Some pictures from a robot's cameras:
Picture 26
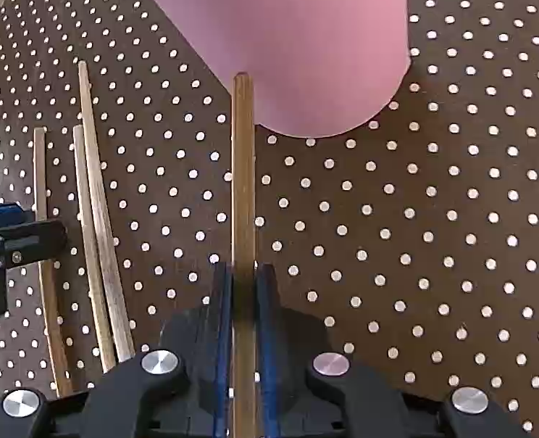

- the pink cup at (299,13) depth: 9.7 centimetres
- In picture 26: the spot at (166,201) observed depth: 18.3 centimetres
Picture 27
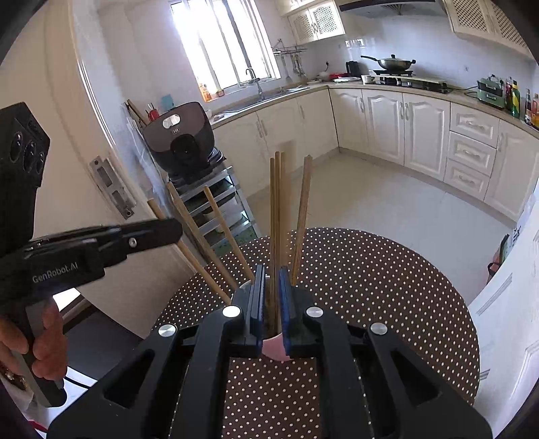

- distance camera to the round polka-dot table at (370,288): 27.4 centimetres
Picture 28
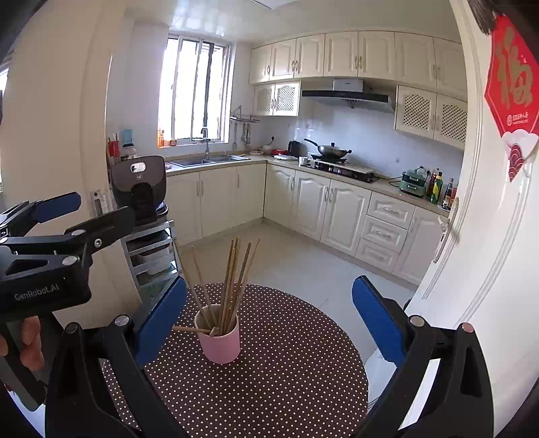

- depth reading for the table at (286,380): 29.5 centimetres
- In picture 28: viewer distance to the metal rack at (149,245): 89.4 centimetres
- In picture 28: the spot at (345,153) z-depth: 189.3 centimetres
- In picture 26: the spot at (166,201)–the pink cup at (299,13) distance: 10.8 centimetres
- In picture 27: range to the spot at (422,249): 94.9 centimetres
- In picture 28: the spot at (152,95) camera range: 150.2 centimetres
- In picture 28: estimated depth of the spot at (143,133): 159.2 centimetres
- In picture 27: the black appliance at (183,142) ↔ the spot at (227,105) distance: 138.5 centimetres
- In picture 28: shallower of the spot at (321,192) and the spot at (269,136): The spot at (321,192)
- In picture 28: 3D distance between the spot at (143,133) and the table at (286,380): 210.5 centimetres
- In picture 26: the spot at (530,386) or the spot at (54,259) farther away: The spot at (54,259)
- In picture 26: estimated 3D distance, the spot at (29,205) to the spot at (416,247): 18.2 centimetres
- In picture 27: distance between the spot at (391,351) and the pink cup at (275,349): 17.5 centimetres
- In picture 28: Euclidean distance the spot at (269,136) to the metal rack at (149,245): 234.0 centimetres
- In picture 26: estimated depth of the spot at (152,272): 17.8 centimetres
